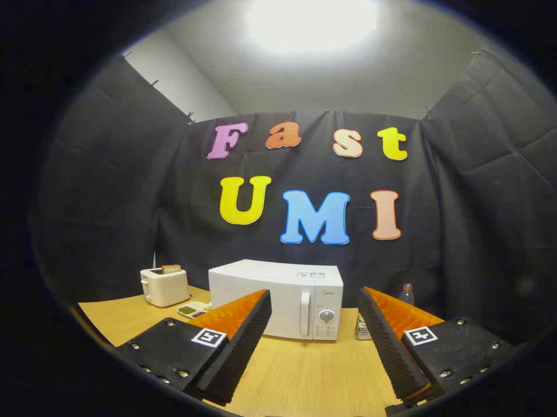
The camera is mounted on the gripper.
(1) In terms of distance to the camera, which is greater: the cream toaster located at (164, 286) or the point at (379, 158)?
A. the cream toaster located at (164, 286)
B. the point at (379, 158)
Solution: B.
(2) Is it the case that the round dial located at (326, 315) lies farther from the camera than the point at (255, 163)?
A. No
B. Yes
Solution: A.
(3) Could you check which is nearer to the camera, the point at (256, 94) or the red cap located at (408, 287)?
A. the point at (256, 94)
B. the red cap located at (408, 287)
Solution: B.
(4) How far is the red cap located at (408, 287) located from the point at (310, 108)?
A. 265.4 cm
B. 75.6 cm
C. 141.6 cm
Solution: A.
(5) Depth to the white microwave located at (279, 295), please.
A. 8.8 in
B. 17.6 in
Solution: B.
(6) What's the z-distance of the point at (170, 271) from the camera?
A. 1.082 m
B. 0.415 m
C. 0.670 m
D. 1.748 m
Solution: C.
